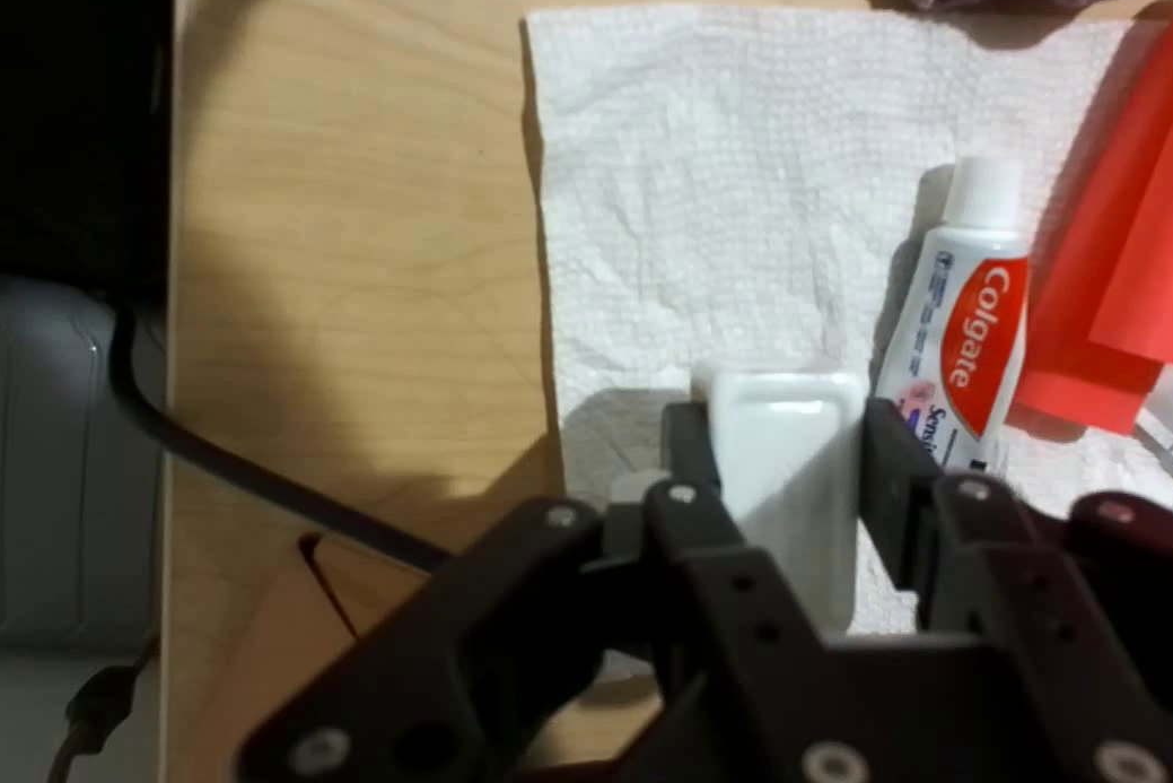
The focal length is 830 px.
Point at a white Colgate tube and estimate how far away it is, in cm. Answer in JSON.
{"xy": [959, 340], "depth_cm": 20.2}
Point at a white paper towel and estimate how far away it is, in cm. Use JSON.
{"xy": [758, 131], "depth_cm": 20.4}
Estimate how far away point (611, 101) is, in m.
0.196
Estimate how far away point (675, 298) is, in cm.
20.9
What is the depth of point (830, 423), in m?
0.161
